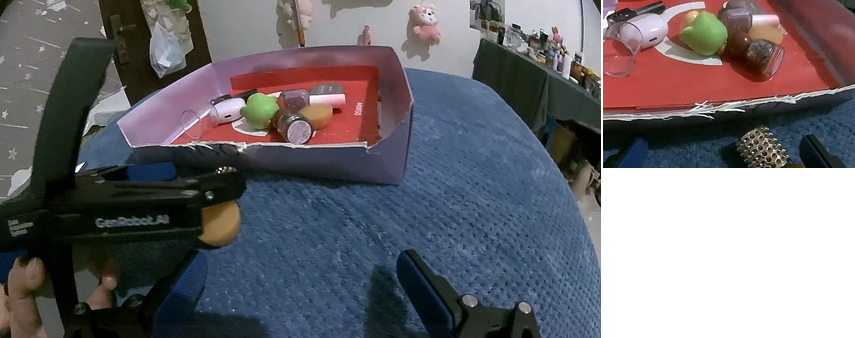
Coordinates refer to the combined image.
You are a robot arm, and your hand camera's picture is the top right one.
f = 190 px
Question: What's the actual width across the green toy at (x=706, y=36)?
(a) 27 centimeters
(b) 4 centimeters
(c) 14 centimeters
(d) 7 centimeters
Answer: b

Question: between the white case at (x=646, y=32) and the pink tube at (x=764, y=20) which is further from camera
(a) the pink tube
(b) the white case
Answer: a

